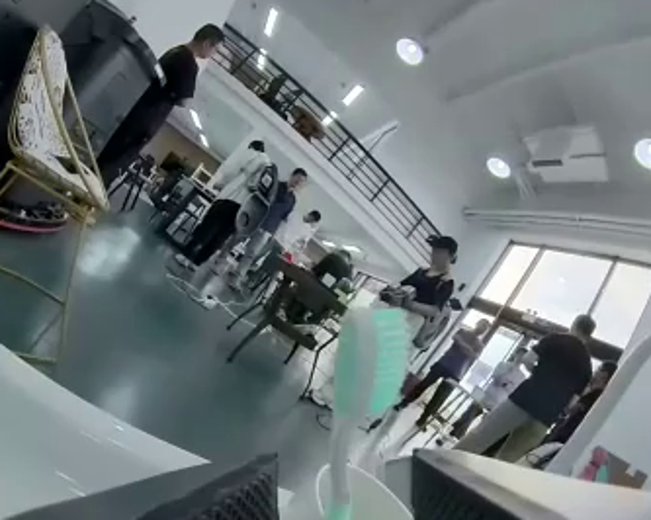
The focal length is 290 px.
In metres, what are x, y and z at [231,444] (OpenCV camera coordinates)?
(-0.375, 0.696, 0.971)

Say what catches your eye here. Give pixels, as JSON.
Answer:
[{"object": "upright toothbrush", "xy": [370, 370]}]

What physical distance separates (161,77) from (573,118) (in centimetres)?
583.1

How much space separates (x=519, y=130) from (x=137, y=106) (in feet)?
20.359

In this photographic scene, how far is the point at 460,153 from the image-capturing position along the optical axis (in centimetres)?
666.4

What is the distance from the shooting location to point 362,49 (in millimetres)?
5902

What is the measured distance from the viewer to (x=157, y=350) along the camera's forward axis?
1216 mm

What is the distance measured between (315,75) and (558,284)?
732.7 centimetres

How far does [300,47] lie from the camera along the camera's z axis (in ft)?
21.686

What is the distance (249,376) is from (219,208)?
1756mm

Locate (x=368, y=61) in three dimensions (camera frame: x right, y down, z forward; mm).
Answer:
(880, -4428, 6094)

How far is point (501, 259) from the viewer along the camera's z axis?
19.670ft

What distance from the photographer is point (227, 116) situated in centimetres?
545.2

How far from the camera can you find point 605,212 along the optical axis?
377.5cm

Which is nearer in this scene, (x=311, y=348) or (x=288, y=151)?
(x=311, y=348)

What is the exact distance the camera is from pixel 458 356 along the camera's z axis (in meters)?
3.405

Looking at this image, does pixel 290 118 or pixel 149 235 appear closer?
pixel 149 235

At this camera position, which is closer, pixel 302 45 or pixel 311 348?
pixel 311 348
